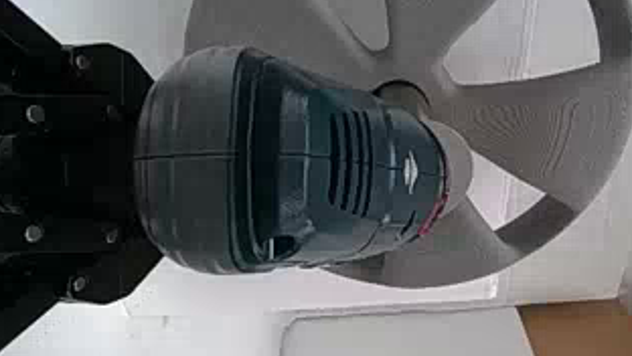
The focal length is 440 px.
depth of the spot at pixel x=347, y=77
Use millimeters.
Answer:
281 millimeters
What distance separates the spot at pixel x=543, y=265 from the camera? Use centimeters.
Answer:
112.7 centimeters
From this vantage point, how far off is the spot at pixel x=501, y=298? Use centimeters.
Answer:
119.0 centimeters
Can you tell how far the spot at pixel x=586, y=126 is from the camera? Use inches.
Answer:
9.5 inches
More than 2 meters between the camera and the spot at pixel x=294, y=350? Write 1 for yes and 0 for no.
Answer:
0
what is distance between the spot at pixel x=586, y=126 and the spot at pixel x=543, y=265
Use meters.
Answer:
1.033 meters
